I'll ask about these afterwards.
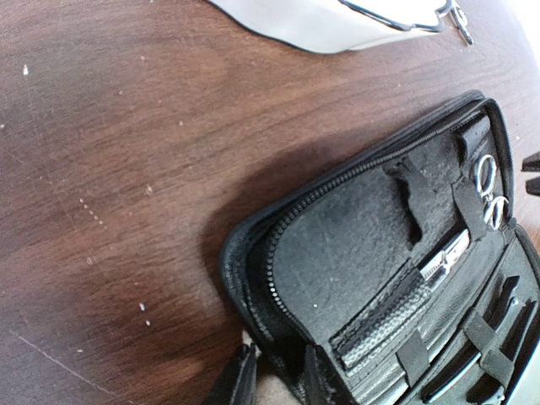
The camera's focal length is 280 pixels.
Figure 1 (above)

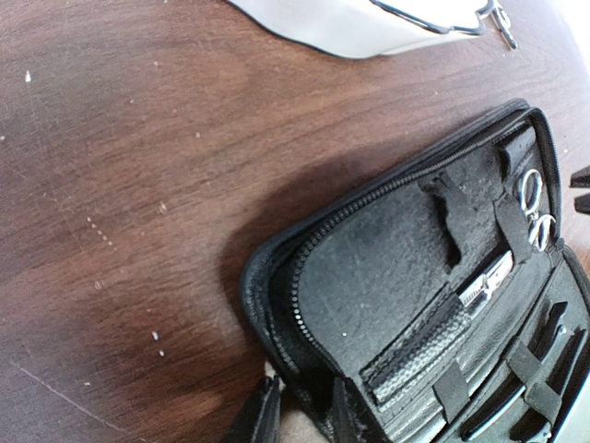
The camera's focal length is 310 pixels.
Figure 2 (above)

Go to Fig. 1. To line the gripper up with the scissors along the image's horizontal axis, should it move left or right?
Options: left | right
right
